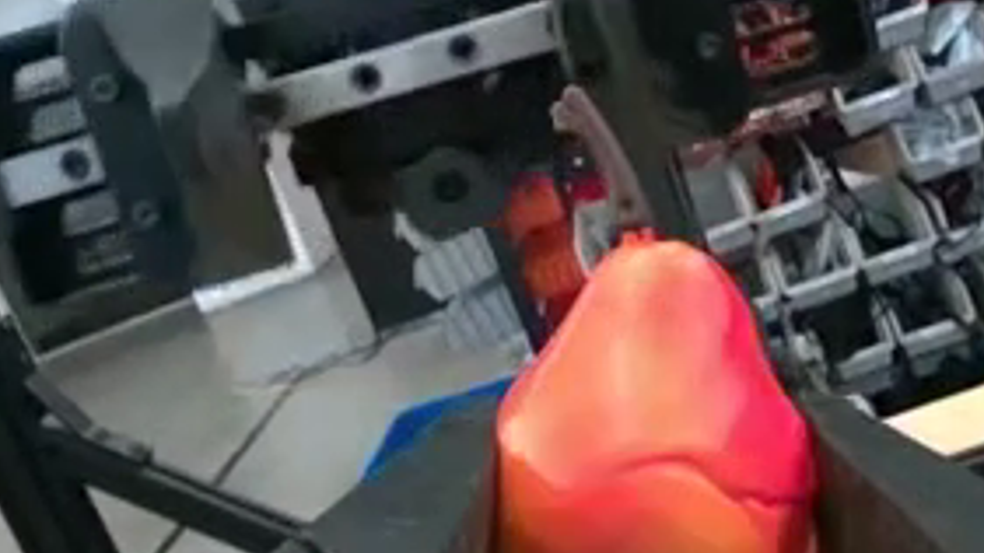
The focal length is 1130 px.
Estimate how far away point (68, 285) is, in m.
0.231
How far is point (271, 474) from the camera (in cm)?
362.1
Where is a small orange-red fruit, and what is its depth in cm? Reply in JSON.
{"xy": [656, 453], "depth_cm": 8.9}
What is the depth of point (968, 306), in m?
2.147
